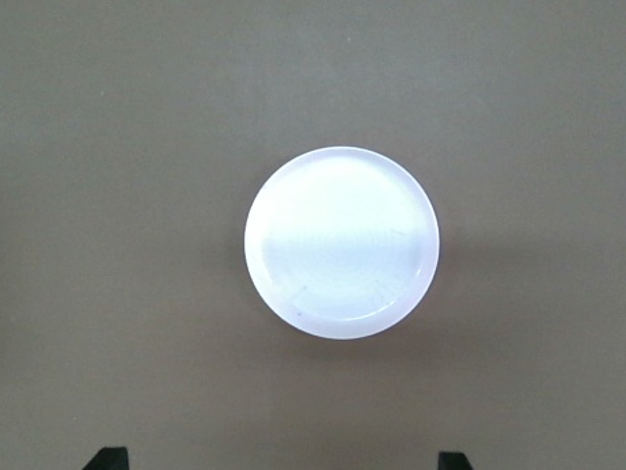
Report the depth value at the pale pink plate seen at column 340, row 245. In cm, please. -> approximately 51 cm
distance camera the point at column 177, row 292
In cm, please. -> approximately 54 cm
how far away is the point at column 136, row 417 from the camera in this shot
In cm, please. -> approximately 56 cm
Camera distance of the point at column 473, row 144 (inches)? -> approximately 19 in
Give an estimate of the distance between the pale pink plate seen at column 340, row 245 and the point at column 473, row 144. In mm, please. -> approximately 155 mm
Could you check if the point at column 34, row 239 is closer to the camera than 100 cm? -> yes
